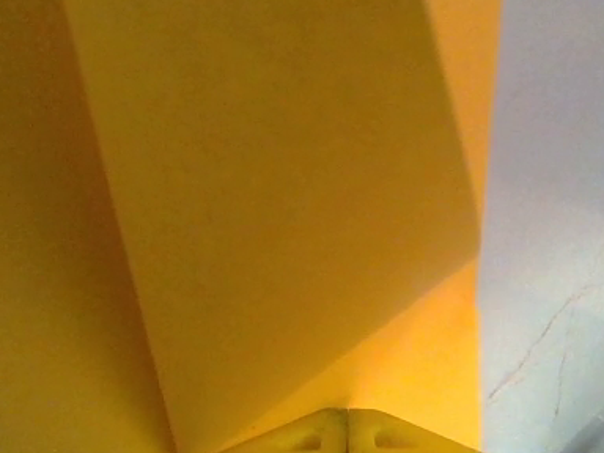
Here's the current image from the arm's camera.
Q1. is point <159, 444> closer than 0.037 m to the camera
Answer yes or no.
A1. No.

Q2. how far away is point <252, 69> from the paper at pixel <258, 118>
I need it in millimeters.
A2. About 5 mm.

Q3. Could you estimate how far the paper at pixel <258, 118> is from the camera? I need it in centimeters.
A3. About 6.5 cm.

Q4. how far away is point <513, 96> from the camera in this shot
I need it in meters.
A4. About 0.102 m.

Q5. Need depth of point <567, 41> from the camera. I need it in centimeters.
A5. About 11.0 cm.

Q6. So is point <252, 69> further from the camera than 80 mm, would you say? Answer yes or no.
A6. No.

